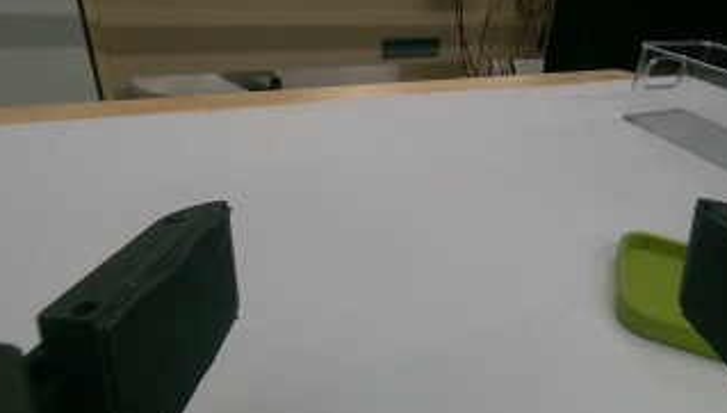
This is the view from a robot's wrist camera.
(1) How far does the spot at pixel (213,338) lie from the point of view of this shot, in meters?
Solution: 0.086 meters.
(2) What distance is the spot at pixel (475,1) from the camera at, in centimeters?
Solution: 158.4 centimeters.
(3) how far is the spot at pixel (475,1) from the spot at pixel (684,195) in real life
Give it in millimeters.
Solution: 1423 millimeters.
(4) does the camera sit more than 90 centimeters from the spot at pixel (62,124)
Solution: No.
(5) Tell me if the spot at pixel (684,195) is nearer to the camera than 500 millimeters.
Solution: Yes.
